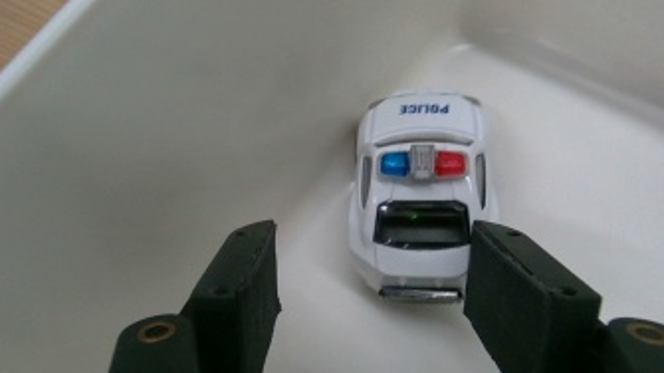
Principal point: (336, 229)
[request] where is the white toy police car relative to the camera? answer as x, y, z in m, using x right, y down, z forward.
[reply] (0.023, -0.009, 0.113)
